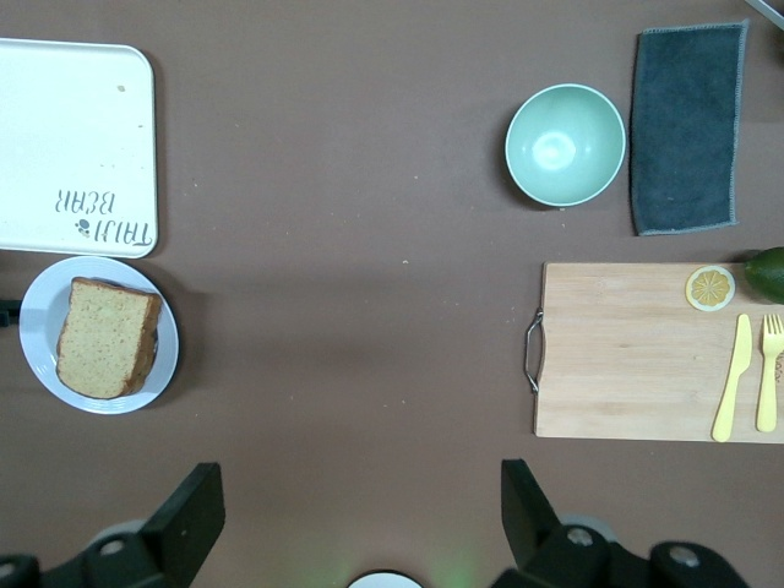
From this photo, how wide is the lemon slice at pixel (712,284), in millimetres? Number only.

57

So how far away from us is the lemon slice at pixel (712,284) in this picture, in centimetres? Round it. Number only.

58

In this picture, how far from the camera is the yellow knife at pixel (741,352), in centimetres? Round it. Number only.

60

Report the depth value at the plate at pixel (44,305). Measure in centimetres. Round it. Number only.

65

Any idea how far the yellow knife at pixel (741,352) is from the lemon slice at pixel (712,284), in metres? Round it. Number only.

0.10

